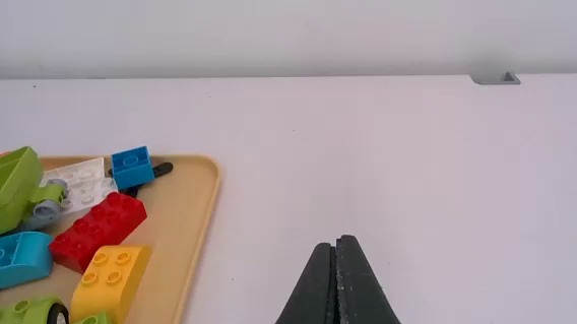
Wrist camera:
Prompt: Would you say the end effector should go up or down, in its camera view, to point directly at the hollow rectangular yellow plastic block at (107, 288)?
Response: That's a move down.

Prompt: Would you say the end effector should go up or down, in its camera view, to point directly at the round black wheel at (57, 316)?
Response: That's a move down.

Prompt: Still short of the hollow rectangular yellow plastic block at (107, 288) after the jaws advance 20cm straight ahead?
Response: no

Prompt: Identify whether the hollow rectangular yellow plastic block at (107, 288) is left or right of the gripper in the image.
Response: My answer: left.

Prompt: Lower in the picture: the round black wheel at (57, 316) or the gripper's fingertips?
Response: The round black wheel at (57, 316) is lower in the picture.

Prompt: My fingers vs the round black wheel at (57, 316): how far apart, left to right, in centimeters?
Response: Maybe 17.7cm left.

